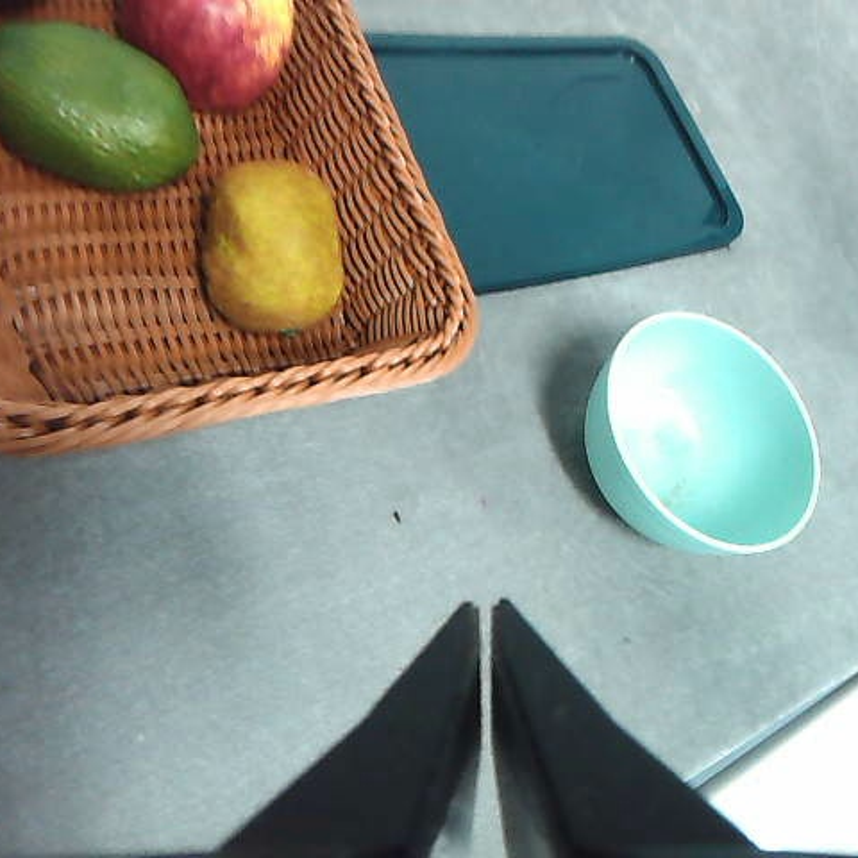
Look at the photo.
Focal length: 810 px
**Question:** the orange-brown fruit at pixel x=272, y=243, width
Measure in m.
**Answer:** That'd be about 0.054 m.

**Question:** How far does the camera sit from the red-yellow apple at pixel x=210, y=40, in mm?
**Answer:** Estimated at 329 mm.

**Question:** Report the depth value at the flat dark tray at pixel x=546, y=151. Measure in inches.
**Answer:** Somewhere near 18.8 in.

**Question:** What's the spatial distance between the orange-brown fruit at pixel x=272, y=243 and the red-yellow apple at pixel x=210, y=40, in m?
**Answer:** My estimate is 0.092 m.

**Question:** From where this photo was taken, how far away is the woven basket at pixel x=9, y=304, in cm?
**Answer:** It's about 30.3 cm away.

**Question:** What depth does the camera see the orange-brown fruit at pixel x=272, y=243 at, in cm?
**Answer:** The orange-brown fruit at pixel x=272, y=243 sits about 31.3 cm away.

